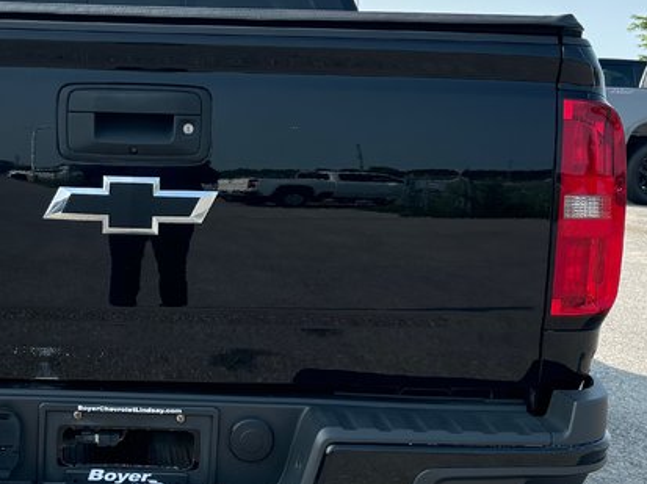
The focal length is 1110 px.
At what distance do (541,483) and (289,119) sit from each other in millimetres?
998

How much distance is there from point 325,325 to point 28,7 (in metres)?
0.96

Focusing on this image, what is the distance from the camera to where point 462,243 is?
2.53m

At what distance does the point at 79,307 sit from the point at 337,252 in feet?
1.92

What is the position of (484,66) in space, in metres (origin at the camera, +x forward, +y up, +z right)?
(2.52, 0.38, 0.35)

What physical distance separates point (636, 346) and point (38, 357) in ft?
17.9

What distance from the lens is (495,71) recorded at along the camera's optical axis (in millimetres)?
2523

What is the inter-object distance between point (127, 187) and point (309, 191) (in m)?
0.40

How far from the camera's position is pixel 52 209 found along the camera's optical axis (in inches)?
93.0

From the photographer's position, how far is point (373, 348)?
2545mm

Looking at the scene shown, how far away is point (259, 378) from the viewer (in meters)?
2.52

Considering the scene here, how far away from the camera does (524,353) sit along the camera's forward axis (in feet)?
8.55

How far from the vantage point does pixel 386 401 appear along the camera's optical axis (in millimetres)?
2568

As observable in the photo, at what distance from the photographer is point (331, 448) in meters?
2.40

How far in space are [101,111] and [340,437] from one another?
87 cm

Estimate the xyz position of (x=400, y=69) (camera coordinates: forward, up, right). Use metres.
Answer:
(2.50, 0.38, 0.16)

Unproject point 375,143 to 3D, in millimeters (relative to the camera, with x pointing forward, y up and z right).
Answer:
(2488, 217, 109)

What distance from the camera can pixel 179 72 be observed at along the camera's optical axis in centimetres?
242
